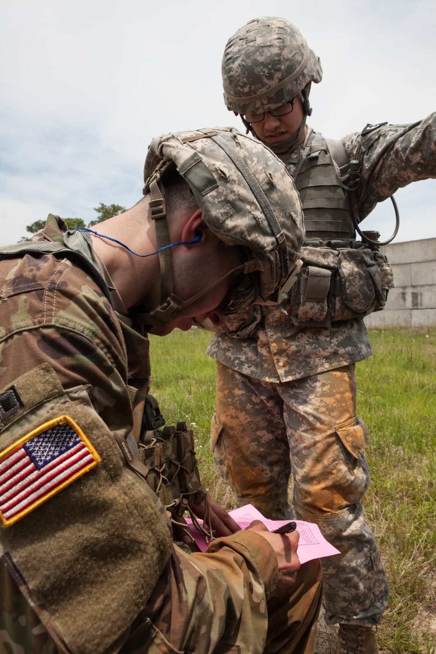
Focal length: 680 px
1. Would the camouflage helmet @ x=233, y=195 make it through a 27 inches-wide passage?
Yes.
2. length the eyeglasses @ x=272, y=112 please
4.8 inches.
3. I need to know which of the eyeglasses @ x=272, y=112 and the camouflage helmet @ x=233, y=195 is farther from the camera.
The eyeglasses.
